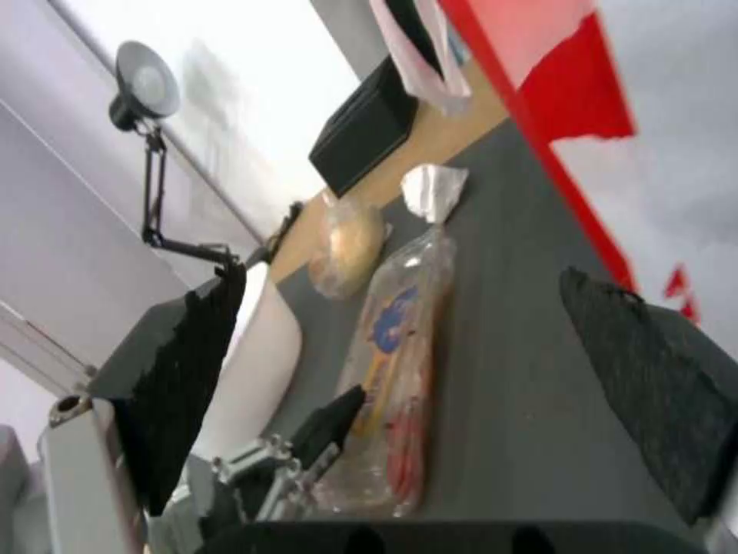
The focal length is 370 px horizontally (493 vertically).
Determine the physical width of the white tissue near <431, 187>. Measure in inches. About 2.6 in.
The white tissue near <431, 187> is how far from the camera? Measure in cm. About 41.8 cm.
